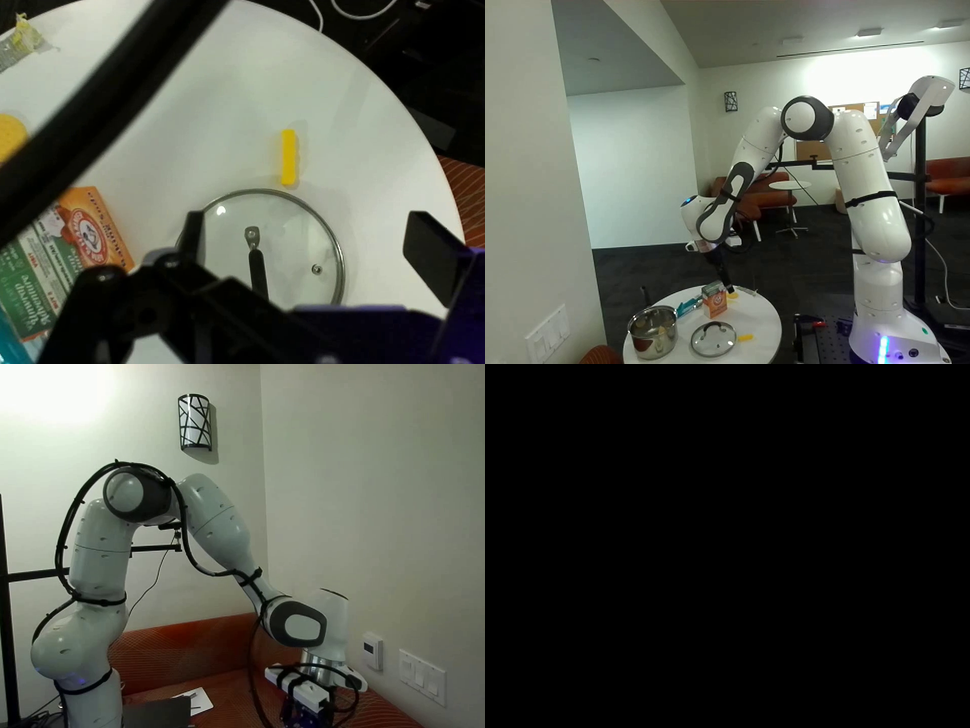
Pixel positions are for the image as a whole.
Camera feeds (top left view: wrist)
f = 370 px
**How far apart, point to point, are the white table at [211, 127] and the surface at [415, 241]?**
It comes to 0.249 m.

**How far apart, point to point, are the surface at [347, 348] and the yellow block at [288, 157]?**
It comes to 0.288 m.

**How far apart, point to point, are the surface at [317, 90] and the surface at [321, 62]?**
It comes to 0.027 m.

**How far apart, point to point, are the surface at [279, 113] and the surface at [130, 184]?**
It comes to 0.164 m.

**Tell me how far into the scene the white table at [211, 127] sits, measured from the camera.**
It's 0.367 m away.

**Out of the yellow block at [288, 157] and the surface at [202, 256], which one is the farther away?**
The yellow block at [288, 157] is the more distant one.

